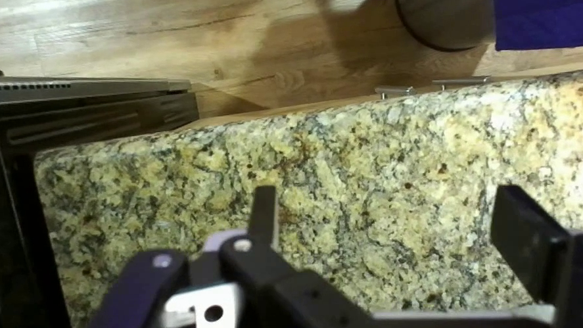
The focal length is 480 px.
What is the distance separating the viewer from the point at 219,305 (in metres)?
0.115

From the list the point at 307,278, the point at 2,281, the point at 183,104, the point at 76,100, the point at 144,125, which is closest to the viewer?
the point at 307,278

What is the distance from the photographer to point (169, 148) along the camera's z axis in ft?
1.297

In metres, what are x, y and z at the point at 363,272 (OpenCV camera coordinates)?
(0.062, 0.094, 0.416)

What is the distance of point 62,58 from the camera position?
120.6 cm

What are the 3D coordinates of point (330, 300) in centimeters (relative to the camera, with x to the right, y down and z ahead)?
(0.7, 2.6, 9.2)

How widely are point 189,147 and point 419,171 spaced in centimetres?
19.2

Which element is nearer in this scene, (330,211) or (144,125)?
(330,211)

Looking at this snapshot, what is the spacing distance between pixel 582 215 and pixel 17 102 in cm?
49.1

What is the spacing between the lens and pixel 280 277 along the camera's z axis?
0.101m

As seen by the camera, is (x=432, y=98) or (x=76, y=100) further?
(x=76, y=100)

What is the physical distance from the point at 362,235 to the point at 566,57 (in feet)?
3.268

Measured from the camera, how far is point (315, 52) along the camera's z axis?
3.997 feet

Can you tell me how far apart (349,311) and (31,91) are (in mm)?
432

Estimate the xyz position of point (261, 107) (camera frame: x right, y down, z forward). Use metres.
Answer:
(-0.077, -0.145, 1.234)

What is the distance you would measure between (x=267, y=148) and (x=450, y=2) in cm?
69.6

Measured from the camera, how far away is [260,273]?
0.352 ft

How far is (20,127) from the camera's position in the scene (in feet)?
1.334

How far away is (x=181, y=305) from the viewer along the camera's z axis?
11.0 cm

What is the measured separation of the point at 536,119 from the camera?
0.398m

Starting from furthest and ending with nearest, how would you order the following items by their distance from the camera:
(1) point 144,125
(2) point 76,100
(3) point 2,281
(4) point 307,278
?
(1) point 144,125 > (2) point 76,100 > (3) point 2,281 > (4) point 307,278

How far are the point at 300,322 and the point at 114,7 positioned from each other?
1.252 m

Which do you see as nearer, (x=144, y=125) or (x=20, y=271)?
(x=20, y=271)
